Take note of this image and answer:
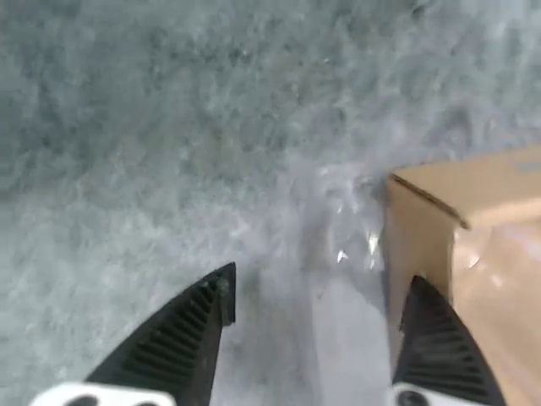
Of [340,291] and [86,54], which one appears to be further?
[340,291]

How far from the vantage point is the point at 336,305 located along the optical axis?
0.571 ft

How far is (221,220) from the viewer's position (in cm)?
15.1

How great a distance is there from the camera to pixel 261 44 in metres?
0.13

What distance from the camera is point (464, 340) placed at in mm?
90

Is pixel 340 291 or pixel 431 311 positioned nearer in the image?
pixel 431 311

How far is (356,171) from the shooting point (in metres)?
0.15

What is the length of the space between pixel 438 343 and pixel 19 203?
0.459 ft

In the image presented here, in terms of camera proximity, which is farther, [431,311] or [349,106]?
[349,106]

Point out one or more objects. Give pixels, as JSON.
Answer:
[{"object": "clear bottle", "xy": [343, 245]}]

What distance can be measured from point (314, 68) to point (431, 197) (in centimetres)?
6.1

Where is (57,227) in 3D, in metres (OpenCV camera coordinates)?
(-0.077, 0.009, 0.141)

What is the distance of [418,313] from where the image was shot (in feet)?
0.34

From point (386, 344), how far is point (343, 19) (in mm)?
146

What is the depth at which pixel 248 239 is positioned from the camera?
15.6 cm

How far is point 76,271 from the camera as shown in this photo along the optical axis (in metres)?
0.15

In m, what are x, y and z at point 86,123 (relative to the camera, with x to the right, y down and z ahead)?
(-0.062, -0.027, 0.131)

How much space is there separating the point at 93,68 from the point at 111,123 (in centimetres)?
1.8
